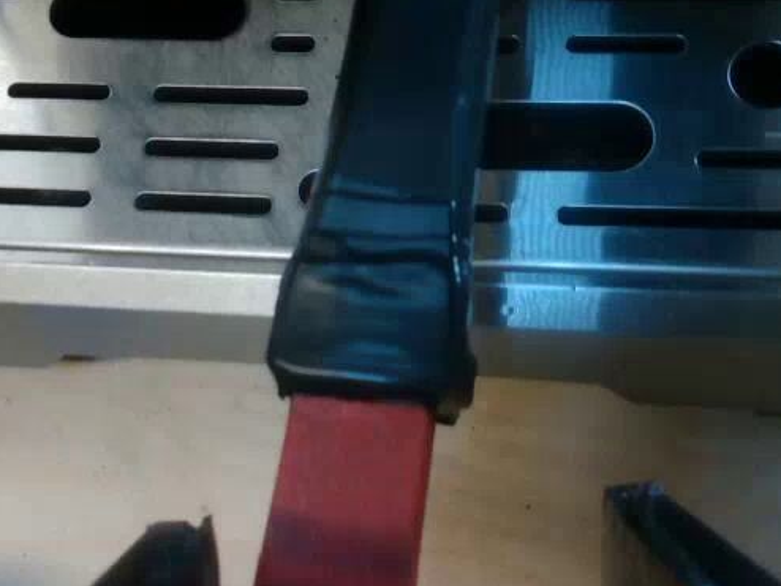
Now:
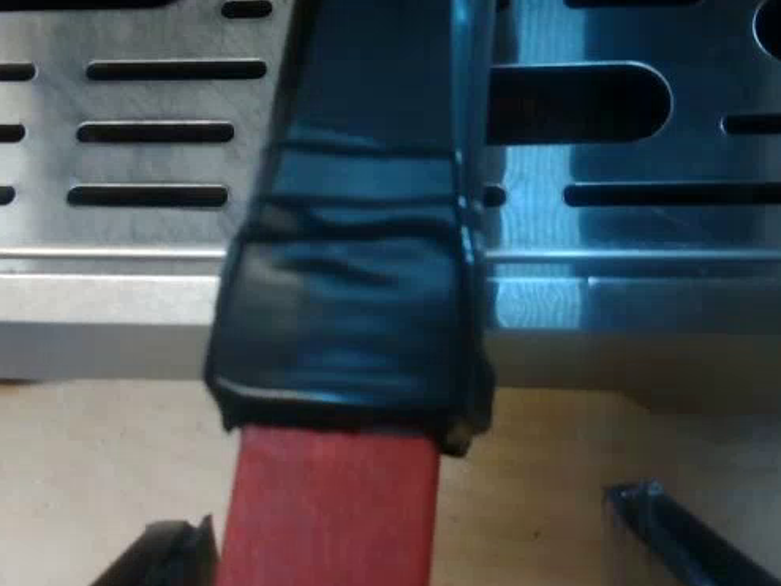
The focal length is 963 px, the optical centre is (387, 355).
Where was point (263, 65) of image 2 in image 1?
[305, 93]
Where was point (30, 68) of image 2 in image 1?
[106, 89]
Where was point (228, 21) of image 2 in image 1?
[276, 54]
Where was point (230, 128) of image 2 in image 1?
[275, 147]
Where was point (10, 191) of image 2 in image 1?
[86, 196]
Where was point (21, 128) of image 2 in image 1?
[97, 141]
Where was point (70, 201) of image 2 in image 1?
[137, 206]
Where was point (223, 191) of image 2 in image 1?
[268, 202]
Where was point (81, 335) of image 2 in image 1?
[142, 320]
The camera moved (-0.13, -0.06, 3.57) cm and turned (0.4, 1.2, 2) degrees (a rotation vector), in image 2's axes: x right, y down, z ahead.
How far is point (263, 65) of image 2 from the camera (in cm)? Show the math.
Match in image 1: (305, 93)
Lens distortion: small
Corrected for the turn = (305, 93) rotated by (-0.4, -1.2, -2) degrees = (276, 103)
Shift in y = 103 - 65 = 38 px
Pixels from centre = 103 - 355 = -252 px
Depth = (focal length * move down - pixels from centre * move ahead) / shift = (963 * (-0.06) - (-252) * 3.57) / 38 = (-57.78 - (-899.64)) / 38 = 841.86 / 38 = 22.2 cm
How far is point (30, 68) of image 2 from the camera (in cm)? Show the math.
Match in image 1: (106, 89)
Lens distortion: small
Corrected for the turn = (106, 89) rotated by (-0.4, -1.2, -2) degrees = (75, 105)
Shift in x = 75 - 30 = 45 px
Pixels from centre = 75 - 387 = -312 px
Depth = (focal length * move right - pixels from centre * move ahead) / shift = (963 * (-0.13) - (-312) * 3.57) / 45 = (-125.19 - (-1113.84)) / 45 = 988.65 / 45 = 22.0 cm
